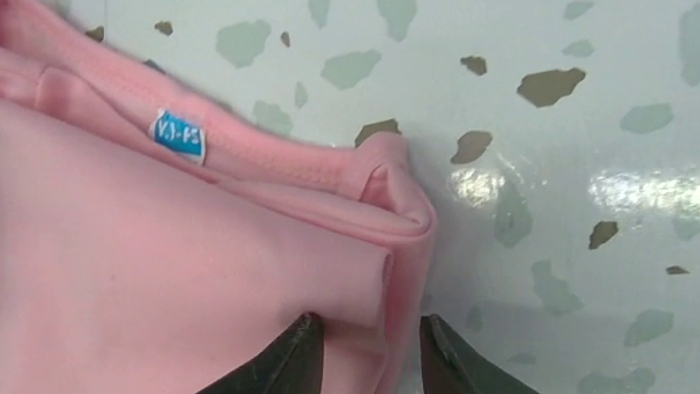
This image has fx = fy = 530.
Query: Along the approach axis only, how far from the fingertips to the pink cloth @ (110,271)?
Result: 2.4 centimeters
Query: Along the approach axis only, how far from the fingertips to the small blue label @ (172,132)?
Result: 8.1 centimeters
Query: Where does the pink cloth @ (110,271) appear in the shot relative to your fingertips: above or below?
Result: above
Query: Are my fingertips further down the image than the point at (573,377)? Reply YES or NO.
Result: NO
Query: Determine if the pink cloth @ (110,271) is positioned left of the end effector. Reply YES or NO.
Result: YES
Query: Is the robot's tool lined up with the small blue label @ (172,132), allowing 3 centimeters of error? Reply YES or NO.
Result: NO
